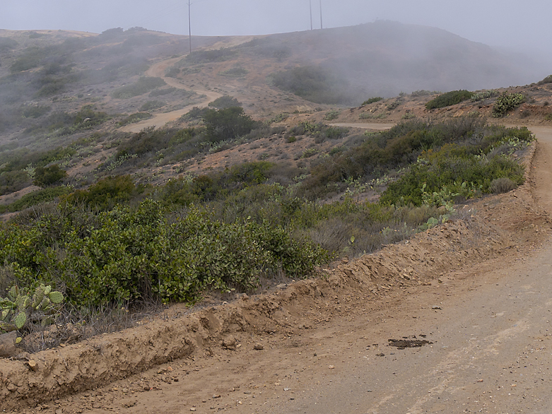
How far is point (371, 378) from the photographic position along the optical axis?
20.1ft

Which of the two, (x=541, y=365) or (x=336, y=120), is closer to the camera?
(x=541, y=365)

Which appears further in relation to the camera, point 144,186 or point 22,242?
point 144,186

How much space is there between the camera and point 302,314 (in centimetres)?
814

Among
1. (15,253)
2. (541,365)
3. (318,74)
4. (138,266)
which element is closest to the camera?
(541,365)

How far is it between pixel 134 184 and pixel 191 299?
23.8m

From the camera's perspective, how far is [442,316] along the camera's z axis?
8.00 m

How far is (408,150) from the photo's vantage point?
25.8 metres

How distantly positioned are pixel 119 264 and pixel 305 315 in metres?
2.20

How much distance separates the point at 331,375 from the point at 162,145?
135 ft

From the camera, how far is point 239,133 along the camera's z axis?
45.3m

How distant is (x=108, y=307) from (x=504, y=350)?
4129 mm

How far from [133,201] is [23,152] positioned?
114 ft

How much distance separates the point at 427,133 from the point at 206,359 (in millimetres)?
21539

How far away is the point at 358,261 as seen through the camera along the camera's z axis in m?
9.53

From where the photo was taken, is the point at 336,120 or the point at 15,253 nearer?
the point at 15,253

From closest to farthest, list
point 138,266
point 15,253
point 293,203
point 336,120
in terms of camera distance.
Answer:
point 138,266 < point 15,253 < point 293,203 < point 336,120

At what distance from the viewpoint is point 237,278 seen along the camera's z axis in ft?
26.7

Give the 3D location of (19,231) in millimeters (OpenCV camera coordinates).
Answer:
(-3638, 340, 10621)

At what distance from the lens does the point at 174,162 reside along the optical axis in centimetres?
4018

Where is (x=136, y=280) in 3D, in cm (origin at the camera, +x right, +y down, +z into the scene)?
(-148, 80, 775)

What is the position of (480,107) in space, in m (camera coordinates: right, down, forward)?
(12.95, -6.37, 40.23)

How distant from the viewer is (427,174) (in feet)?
58.7
